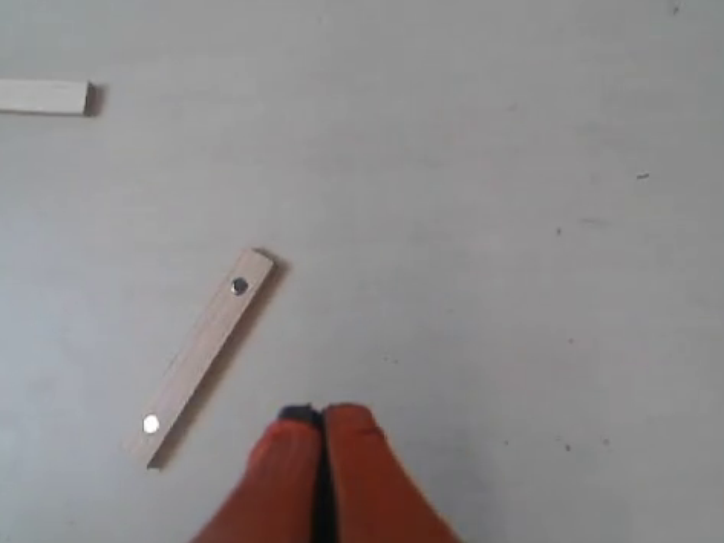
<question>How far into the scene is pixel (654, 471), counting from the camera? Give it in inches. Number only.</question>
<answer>11.8</answer>
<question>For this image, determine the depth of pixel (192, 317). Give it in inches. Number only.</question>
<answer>14.3</answer>
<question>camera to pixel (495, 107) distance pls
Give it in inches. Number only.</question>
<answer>13.8</answer>
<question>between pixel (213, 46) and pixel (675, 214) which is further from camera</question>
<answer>pixel (213, 46)</answer>
